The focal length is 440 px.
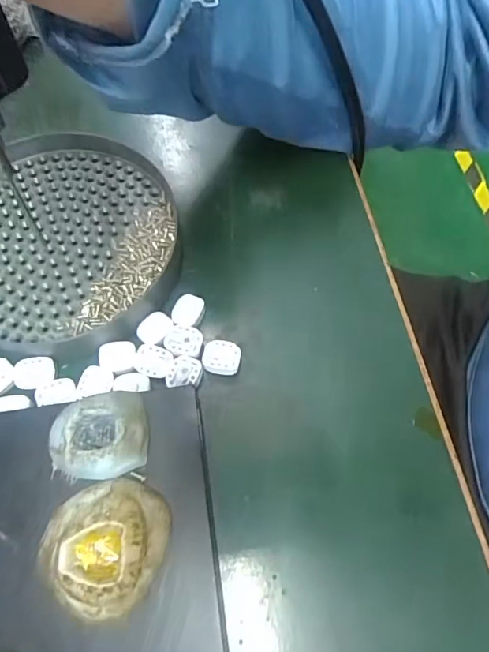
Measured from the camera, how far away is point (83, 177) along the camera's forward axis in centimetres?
22.9

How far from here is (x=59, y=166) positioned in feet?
0.760

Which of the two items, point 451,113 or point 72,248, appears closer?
point 72,248

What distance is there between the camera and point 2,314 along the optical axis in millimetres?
197

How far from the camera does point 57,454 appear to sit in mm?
159

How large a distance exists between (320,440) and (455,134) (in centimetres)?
24.8

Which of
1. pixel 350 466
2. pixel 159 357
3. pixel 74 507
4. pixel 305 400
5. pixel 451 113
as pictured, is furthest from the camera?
pixel 305 400

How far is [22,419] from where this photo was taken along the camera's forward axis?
0.170 metres

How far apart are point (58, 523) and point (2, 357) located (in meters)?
0.079

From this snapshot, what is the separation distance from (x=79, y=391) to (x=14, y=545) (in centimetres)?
6.0

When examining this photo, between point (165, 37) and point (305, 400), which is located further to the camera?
point (305, 400)

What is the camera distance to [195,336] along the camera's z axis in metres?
0.200

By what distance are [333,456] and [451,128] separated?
9.98 inches

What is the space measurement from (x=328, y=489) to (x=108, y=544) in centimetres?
23.6

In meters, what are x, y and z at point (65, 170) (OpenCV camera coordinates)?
(-0.093, -0.081, 0.230)

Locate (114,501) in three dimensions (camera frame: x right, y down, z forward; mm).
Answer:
(-44, 60, 150)

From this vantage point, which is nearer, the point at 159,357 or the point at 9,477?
the point at 9,477

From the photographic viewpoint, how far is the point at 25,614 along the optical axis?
144mm

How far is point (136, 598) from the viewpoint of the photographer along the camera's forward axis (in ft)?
0.467

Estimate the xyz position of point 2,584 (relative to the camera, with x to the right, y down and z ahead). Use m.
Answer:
(-0.081, 0.086, 0.148)

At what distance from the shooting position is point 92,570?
14.2 cm

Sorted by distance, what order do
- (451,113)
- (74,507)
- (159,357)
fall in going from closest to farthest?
(74,507), (159,357), (451,113)

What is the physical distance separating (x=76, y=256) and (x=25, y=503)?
0.110 meters
